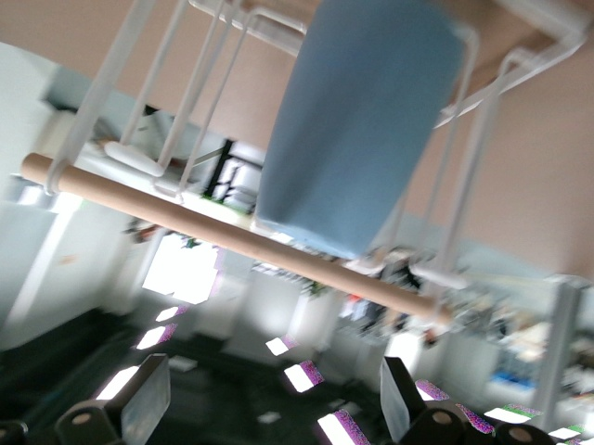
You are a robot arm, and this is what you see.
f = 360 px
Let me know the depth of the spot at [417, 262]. It's roughly 19.0 centimetres from the lens.
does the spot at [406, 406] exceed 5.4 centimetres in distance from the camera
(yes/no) yes
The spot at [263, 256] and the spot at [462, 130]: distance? It comes to 23.4 centimetres.
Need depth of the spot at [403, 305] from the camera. Looks like 22.3 centimetres.
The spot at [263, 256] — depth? Estimated at 20.2 centimetres.
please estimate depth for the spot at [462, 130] Its depth is about 32.6 centimetres.
